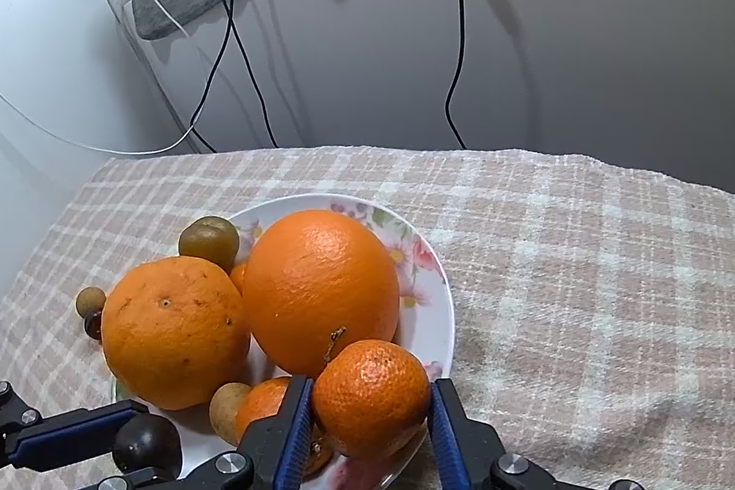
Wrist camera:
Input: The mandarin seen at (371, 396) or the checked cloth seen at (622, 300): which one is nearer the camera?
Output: The mandarin is in front.
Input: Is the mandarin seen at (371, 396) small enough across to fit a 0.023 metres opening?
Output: no
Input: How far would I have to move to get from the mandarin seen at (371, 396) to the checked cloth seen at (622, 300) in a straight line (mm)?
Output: The distance is about 141 millimetres.
